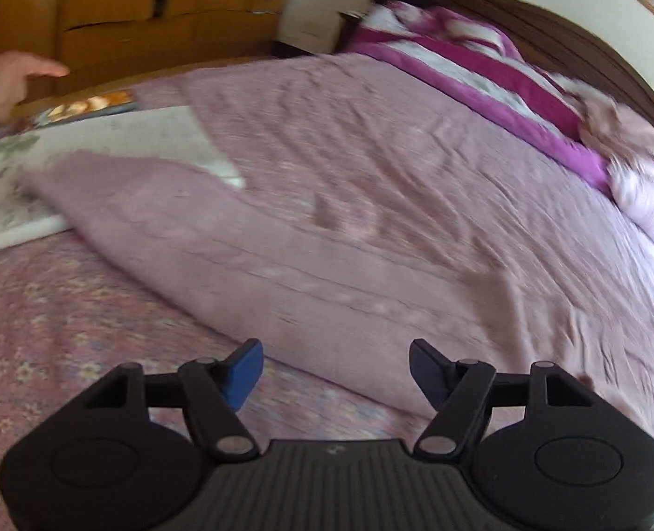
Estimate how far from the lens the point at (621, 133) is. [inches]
38.5 inches
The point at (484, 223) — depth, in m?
0.399 metres
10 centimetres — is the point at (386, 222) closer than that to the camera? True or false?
false
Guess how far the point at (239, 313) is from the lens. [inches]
8.0 inches
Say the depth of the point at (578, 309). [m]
0.318 metres
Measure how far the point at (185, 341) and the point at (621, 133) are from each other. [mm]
1647 millimetres
